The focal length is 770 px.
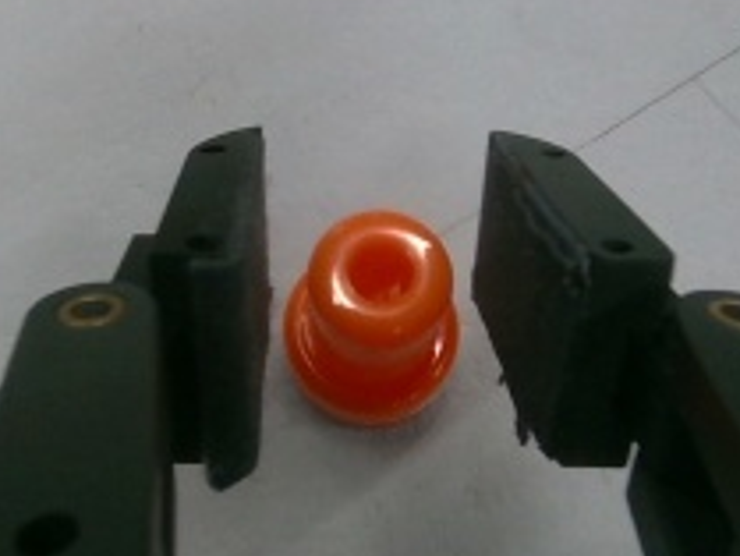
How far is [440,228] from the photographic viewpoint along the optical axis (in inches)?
5.21

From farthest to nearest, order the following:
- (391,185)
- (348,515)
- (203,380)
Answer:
(391,185), (348,515), (203,380)

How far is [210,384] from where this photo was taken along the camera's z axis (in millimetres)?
78

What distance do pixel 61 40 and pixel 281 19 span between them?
42 mm

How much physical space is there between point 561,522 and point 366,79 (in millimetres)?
83

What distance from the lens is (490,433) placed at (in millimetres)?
120

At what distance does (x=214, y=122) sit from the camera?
13.7 centimetres

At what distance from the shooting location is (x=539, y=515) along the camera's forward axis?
11.6 cm

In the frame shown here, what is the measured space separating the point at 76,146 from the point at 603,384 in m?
0.100

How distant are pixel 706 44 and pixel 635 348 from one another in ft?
0.314

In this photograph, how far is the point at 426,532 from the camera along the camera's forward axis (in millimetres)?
115

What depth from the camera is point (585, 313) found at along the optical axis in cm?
7.6

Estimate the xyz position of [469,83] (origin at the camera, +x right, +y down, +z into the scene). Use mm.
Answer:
(18, -36, 143)

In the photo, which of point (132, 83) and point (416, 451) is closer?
point (416, 451)

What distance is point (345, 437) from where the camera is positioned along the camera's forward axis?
0.390 feet

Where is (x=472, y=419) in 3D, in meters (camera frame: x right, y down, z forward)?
(0.016, 0.022, 0.121)

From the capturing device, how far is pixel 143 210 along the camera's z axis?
130 millimetres

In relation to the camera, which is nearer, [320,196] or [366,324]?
[366,324]

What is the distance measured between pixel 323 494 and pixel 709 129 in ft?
0.309

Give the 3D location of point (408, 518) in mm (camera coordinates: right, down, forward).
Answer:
(6, 36, 115)

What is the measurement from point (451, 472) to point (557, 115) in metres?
0.067

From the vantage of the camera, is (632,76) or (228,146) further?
(632,76)

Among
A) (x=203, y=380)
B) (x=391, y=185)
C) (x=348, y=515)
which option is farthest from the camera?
(x=391, y=185)
